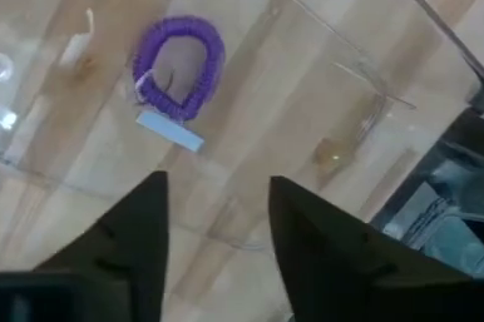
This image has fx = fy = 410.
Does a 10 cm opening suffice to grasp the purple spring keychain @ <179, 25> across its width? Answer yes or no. Yes
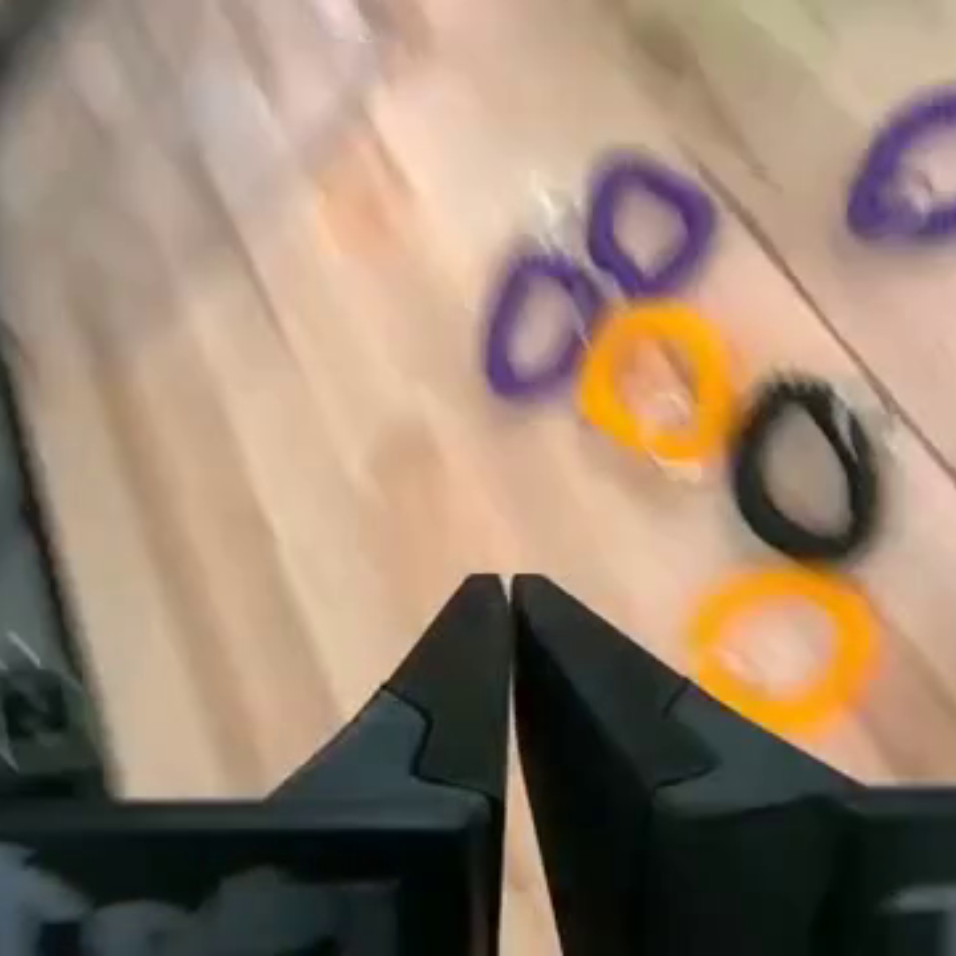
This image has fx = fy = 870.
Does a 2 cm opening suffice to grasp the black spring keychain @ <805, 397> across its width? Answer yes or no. No
